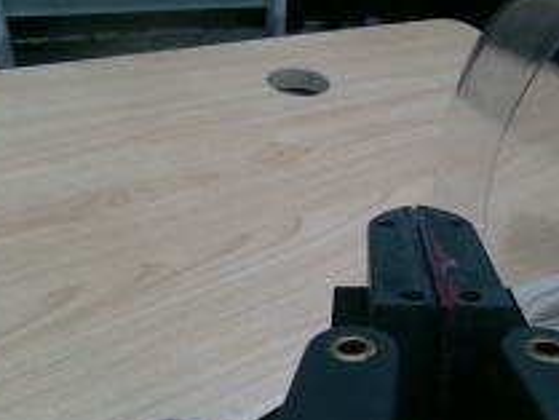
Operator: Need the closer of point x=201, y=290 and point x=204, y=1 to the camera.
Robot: Point x=201, y=290.
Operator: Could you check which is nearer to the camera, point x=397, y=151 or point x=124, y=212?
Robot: Point x=124, y=212.
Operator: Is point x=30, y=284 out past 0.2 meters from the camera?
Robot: Yes.
